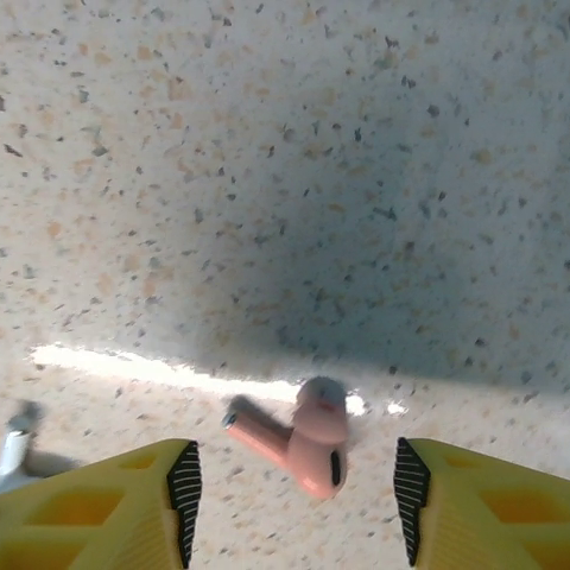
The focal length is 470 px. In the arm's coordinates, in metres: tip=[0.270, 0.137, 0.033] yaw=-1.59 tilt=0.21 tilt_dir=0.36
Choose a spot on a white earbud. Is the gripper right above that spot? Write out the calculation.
White earbud: at (13, 456)
Where the gripper would land: (304, 405)
Error right in the picture ≈ -0.080 m
Error up in the picture ≈ -0.018 m
Picture right, in the arm's axes = (cos(yaw), sin(yaw)) = (cos(-1.59), sin(-1.59)) = (-0.019, -1.000)
Picture up, in the arm's axes = (-sin(yaw), cos(yaw)) = (1.000, -0.019)
Move = error right * picture right + error up * picture up = -0.080 * (-0.019, -1.000) + (-0.018) * (1.000, -0.019) = (-0.016, 0.080) m
Target = tip + move = (0.270, 0.137) + (-0.016, 0.080) = (0.254, 0.217) m
Length of the move = sqrt((-0.016)^2 + 0.080^2) = 0.082 m
Lined up (within 0.02 m)? 0.082 >= 0.02, so no
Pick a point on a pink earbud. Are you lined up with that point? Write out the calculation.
Pink earbud: at (306, 443)
Where the gripper would land: (304, 405)
Error right in the picture ≈ 0.000 m
Error up in the picture ≈ -0.010 m
Picture right, in the arm's axes = (cos(yaw), sin(yaw)) = (cos(-1.59), sin(-1.59)) = (-0.019, -1.000)
Picture up, in the arm's axes = (-sin(yaw), cos(yaw)) = (1.000, -0.019)
Move = error right * picture right + error up * picture up = 0.000 * (-0.019, -1.000) + (-0.010) * (1.000, -0.019) = (-0.010, 0.000) m
Target = tip + move = (0.270, 0.137) + (-0.010, 0.000) = (0.260, 0.137) m
Length of the move = sqrt((-0.010)^2 + 0.000^2) = 0.010 m
Lined up (within 0.02 m)? 0.010 < 0.02, so yes
